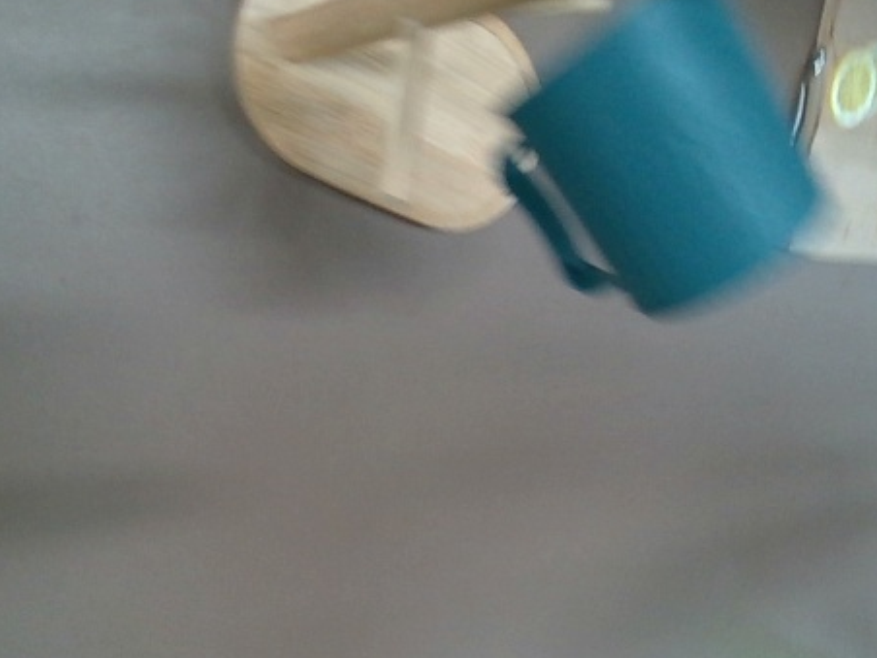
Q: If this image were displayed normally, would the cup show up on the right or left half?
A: Right
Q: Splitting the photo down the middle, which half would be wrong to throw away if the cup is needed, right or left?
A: Right
